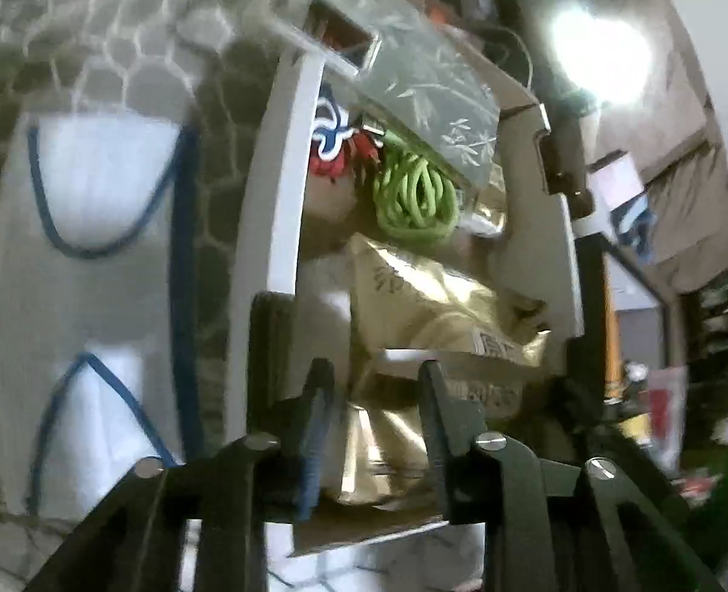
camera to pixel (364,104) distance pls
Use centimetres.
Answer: 14.1 centimetres
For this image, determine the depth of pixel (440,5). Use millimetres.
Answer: 528 millimetres
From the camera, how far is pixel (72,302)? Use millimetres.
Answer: 114 millimetres
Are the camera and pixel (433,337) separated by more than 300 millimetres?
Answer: No
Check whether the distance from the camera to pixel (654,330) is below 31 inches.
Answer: Yes
